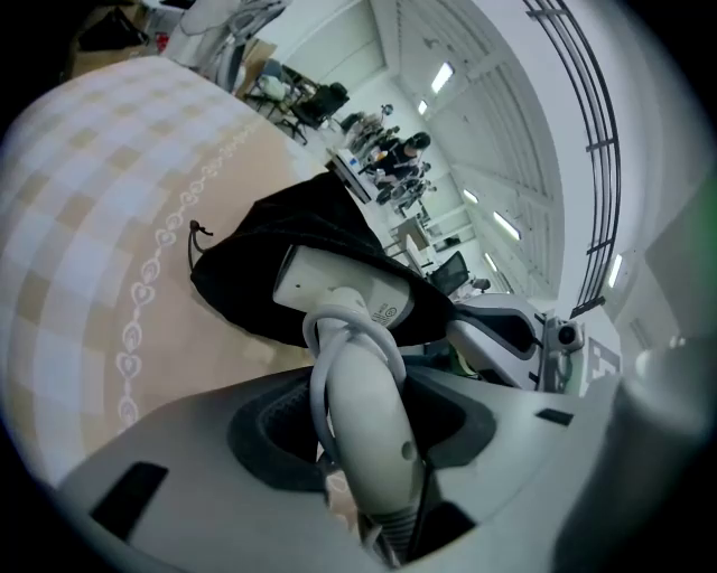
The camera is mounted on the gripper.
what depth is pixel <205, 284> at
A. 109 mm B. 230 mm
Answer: A
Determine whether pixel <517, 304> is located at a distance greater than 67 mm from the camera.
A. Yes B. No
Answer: A
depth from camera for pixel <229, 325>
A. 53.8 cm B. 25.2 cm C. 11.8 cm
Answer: C
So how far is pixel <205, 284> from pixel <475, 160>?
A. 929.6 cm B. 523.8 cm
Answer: B
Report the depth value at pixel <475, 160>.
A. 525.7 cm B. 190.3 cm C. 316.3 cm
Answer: C
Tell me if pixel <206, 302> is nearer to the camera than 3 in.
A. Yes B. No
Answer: B
